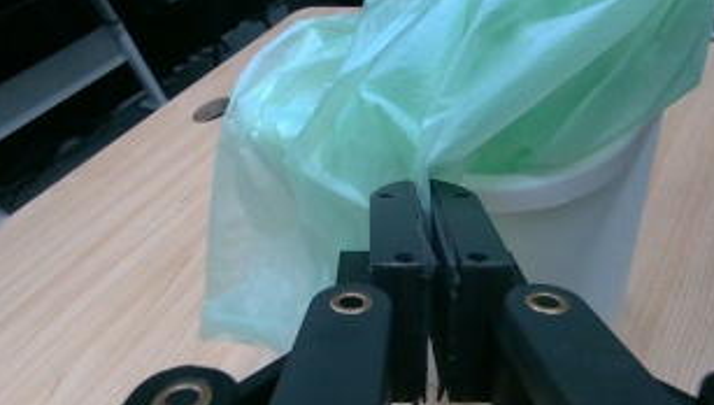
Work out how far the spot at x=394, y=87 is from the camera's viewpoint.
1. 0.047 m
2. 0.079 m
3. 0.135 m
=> 3
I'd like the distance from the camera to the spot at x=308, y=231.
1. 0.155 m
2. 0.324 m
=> 1
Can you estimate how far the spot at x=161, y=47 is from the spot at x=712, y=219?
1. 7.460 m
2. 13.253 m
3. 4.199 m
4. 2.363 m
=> 4
